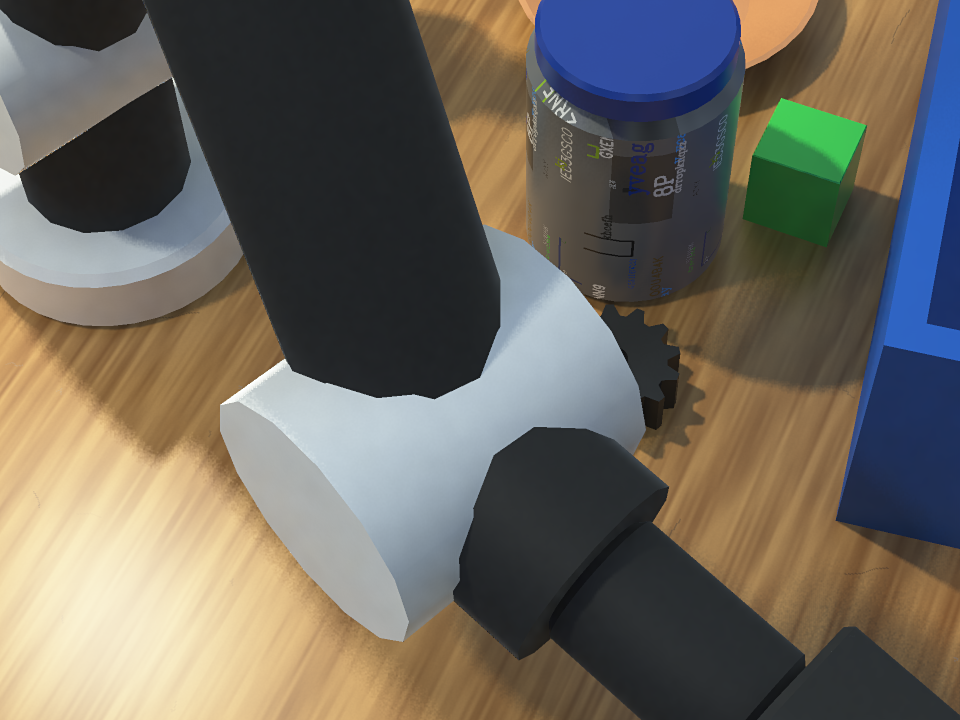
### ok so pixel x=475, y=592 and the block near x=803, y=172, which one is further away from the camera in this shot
The block near x=803, y=172.

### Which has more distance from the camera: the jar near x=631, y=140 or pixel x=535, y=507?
The jar near x=631, y=140.

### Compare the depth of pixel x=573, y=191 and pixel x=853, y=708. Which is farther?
Pixel x=573, y=191.

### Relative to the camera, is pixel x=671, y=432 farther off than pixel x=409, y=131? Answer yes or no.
Yes.

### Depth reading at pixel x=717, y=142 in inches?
28.5 inches.

